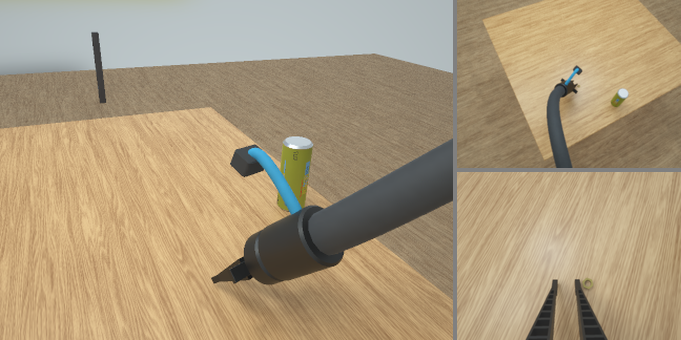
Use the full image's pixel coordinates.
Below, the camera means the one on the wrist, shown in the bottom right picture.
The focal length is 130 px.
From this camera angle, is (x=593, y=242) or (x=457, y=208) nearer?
(x=593, y=242)

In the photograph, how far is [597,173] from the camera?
23.7 cm

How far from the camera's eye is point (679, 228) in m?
0.19

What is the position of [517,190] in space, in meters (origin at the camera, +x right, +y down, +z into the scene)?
(-0.093, -0.117, 0.237)

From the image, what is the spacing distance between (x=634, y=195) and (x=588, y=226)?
9.4 centimetres

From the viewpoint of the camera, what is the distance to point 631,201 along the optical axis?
8.41 inches

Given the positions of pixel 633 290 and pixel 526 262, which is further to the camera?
pixel 526 262

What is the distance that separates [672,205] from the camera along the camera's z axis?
0.21m

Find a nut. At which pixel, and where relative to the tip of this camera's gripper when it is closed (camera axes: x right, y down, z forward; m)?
(590, 281), offset (0.031, -0.001, -0.001)

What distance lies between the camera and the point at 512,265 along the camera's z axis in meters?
0.19

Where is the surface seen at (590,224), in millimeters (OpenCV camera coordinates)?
(33, -48, 205)

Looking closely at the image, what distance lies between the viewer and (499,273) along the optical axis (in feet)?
0.62

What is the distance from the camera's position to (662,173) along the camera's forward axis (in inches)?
8.96

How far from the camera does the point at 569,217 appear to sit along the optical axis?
0.21m

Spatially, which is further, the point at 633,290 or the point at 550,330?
the point at 633,290

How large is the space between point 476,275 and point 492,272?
2.3 centimetres

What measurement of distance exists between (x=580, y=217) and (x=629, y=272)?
109mm

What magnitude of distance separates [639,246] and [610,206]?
0.08 m
